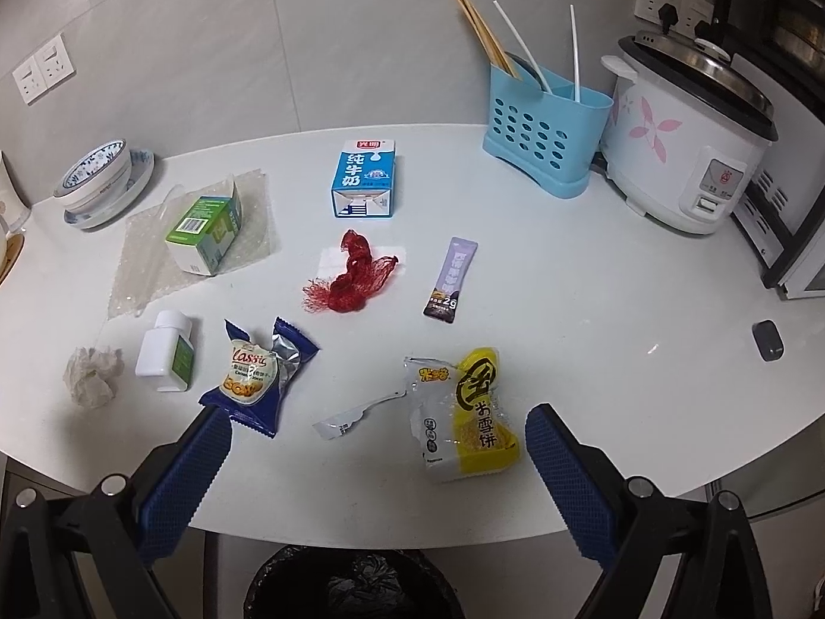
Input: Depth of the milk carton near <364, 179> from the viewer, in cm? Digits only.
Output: 37.8
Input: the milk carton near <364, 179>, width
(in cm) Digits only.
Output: 6.7
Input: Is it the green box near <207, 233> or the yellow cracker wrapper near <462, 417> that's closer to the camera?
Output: yellow cracker wrapper
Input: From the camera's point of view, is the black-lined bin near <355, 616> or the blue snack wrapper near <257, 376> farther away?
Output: black-lined bin
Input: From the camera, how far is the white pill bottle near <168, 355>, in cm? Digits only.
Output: 27.2
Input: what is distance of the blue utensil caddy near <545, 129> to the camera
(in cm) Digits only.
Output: 36.8
